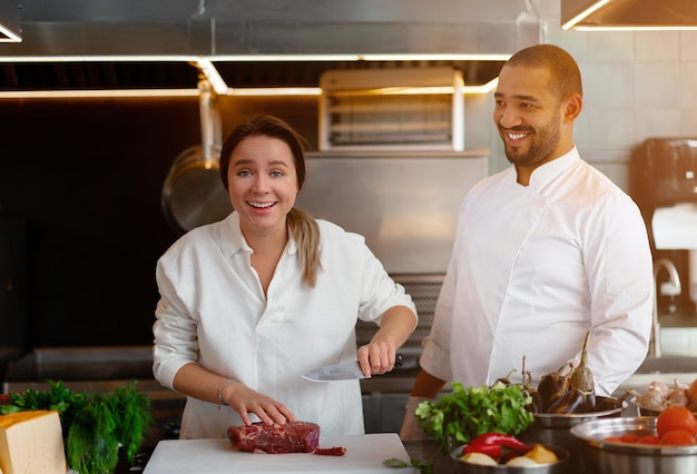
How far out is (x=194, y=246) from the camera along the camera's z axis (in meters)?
2.34

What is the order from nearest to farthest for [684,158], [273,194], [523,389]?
[523,389] < [273,194] < [684,158]

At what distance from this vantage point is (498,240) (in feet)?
7.79

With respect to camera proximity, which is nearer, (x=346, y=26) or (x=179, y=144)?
(x=346, y=26)

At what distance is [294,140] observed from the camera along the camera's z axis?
7.59ft

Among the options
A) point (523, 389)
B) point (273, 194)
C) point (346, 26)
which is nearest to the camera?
point (523, 389)

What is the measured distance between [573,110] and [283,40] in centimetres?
151

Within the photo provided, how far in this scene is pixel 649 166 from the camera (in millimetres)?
4551

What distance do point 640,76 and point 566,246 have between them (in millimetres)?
2728

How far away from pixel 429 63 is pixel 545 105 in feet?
6.75

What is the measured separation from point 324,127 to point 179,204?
805mm

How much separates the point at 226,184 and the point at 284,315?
0.38m

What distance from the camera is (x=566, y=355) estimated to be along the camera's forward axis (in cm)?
227

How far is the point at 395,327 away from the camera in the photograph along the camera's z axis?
235 cm

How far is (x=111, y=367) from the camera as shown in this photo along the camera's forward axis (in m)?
4.28

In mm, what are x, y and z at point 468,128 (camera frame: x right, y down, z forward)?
(629, -571, 4660)

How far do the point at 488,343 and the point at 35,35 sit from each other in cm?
220

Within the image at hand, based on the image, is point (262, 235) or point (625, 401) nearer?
point (625, 401)

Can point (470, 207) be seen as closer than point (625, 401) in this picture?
No

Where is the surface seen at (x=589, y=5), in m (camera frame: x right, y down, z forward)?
(0.57, -0.55, 2.09)

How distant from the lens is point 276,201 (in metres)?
2.23

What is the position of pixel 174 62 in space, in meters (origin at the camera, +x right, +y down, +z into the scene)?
(-0.83, -0.83, 4.21)

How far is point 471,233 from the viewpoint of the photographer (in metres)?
2.48
